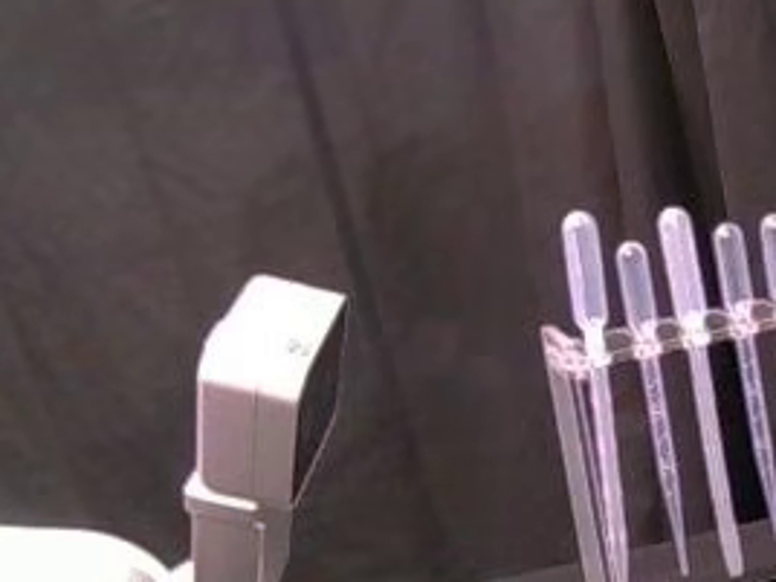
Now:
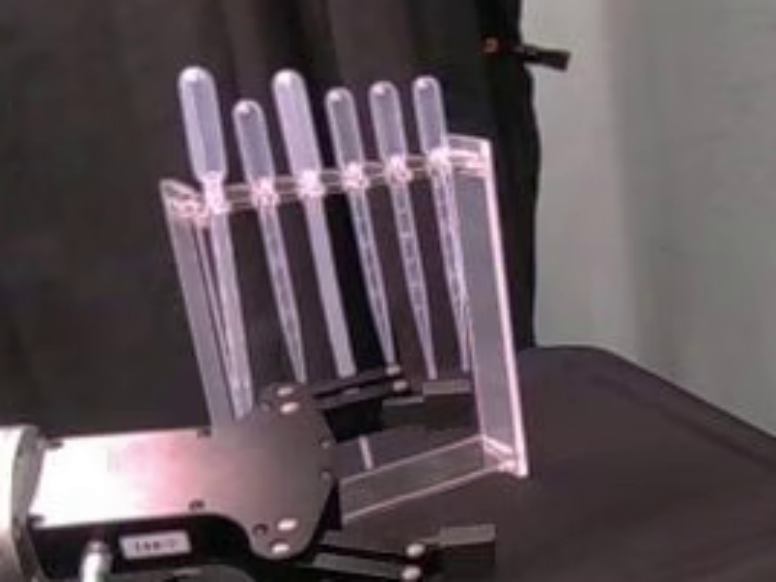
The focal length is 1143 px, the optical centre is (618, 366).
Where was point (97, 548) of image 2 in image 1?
out of view
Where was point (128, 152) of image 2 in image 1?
[517, 256]
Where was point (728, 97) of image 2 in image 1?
out of view
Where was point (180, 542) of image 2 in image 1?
out of view
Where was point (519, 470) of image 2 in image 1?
out of view
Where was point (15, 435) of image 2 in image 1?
out of view
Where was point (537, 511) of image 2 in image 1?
out of view
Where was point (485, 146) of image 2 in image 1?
out of view
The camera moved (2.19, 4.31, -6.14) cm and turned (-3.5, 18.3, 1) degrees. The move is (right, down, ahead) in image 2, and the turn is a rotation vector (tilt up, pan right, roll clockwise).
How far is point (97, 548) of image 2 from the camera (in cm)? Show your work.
Same point in image 1: out of view, so can't triangulate
Estimated depth ≈ 36.4 cm
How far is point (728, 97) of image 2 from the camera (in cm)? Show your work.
Same point in image 1: out of view, so can't triangulate
Estimated depth ≈ 112.1 cm
